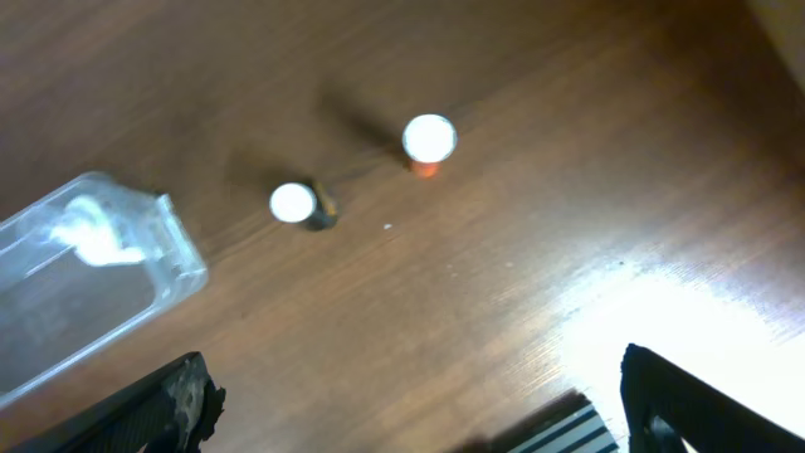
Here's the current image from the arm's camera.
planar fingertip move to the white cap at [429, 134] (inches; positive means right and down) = (0.8, -0.3)
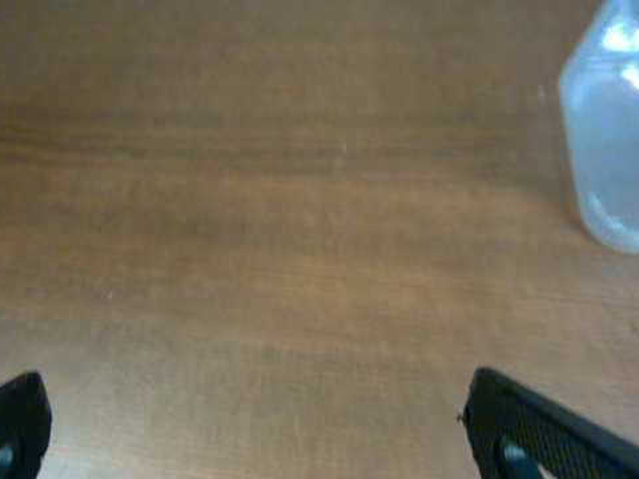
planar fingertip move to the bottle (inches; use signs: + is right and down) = (8.0, -1.9)
